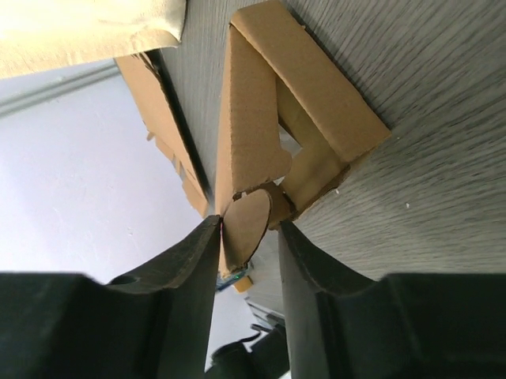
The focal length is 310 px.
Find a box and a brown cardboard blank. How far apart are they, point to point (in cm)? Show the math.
Box: pixel (274, 99), depth ≈ 14.3 cm
Brown cardboard blank: pixel (247, 216), depth ≈ 13.1 cm
Difference across the image ≈ 5.5 cm
Depth difference = 14.3 - 13.1 = 1.2 cm
Distance = √(difference across the image² + depth difference²) = √(5.5² + 1.2²) = 5.6 cm
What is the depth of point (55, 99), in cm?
79.8
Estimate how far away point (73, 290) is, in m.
0.036
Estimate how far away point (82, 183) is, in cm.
75.9
